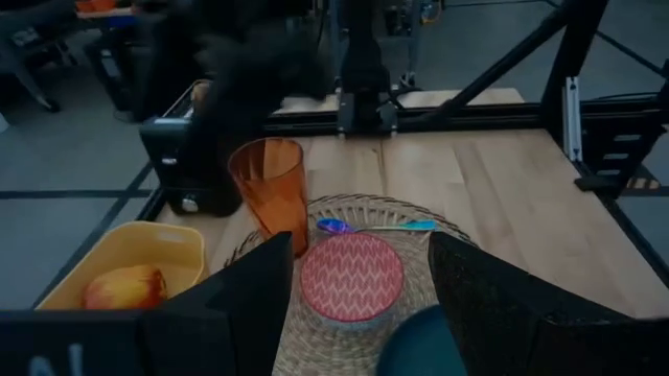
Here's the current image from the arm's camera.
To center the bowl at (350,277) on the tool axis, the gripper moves 0.2 in to the right and 6.7 in down.
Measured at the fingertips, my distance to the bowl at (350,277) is 11.4 in.
